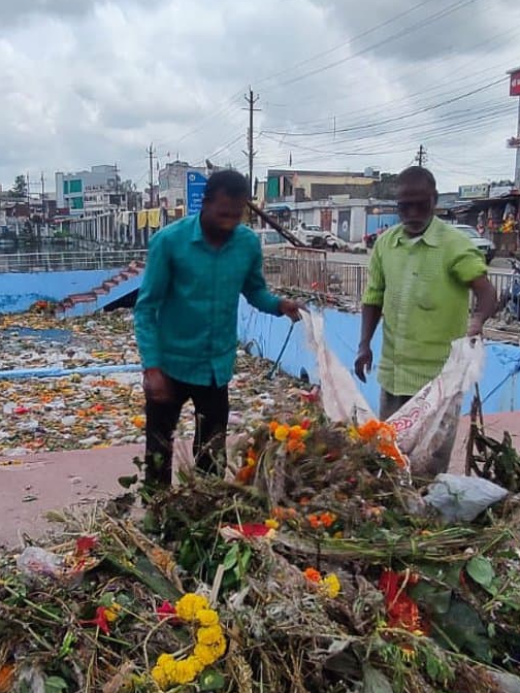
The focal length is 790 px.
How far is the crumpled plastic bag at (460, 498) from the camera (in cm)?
257.6
